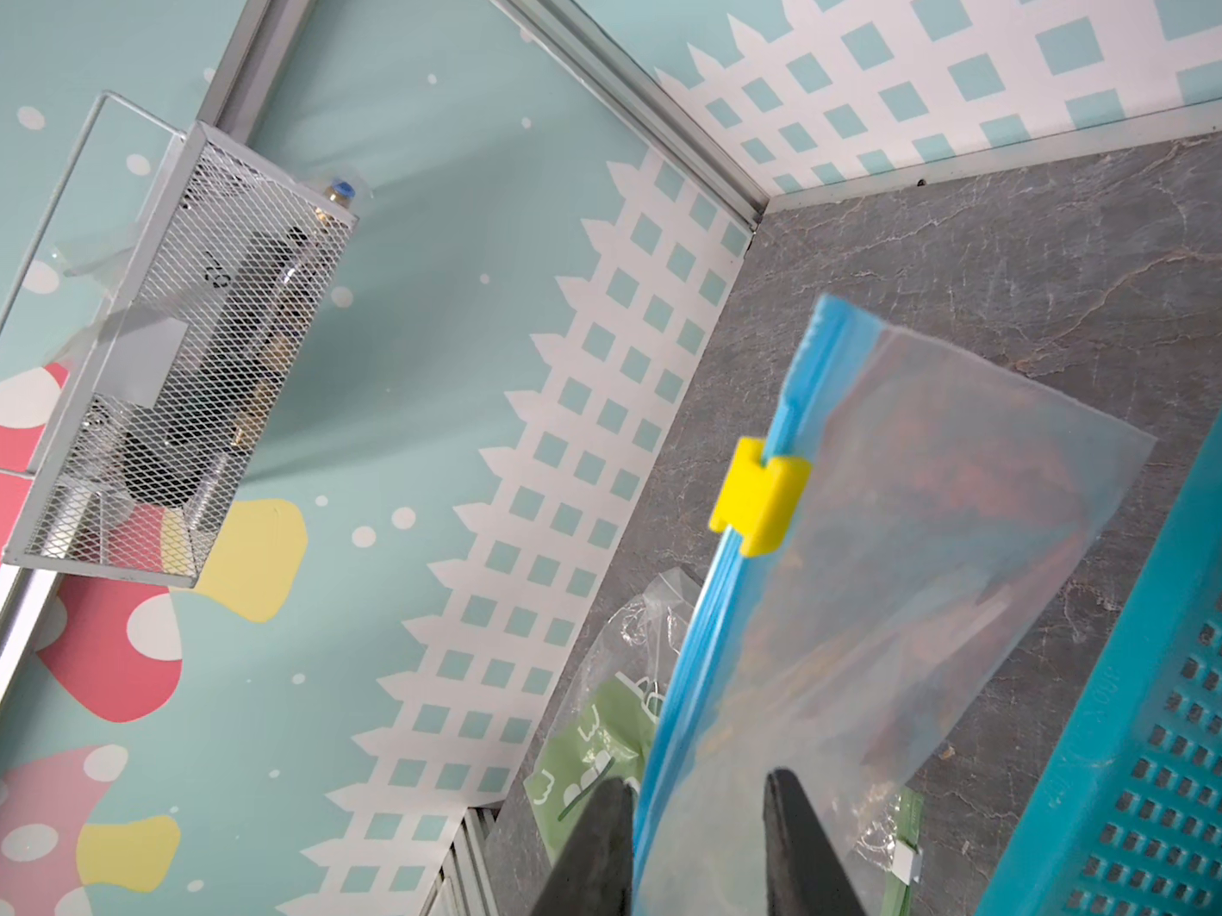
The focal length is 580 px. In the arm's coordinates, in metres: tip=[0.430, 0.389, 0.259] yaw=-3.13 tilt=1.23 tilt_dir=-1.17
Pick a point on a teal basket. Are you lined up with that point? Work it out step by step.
Teal basket: pixel (1175, 894)
Going straight down, the gripper lands at: (698, 825)
Offset right in the image ≈ 0.017 m
Offset up in the image ≈ -0.004 m
Image right, in the arm's axes = (cos(yaw), sin(yaw)) = (cos(-3.13), sin(-3.13)) = (-1.000, -0.012)
Image up, in the arm's axes = (-sin(yaw), cos(yaw)) = (0.012, -1.000)
Move = offset right × image right + offset up × image up = 0.017 × (-1.000, -0.012) + (-0.004) × (0.012, -1.000) = (-0.017, 0.004) m
Goal = tip + move = (0.430, 0.389) + (-0.017, 0.004) = (0.413, 0.393) m
Distance to move = √((-0.017)² + 0.004²) = 0.017 m
Lined up (within 0.02 m)? 0.017 < 0.02, so yes
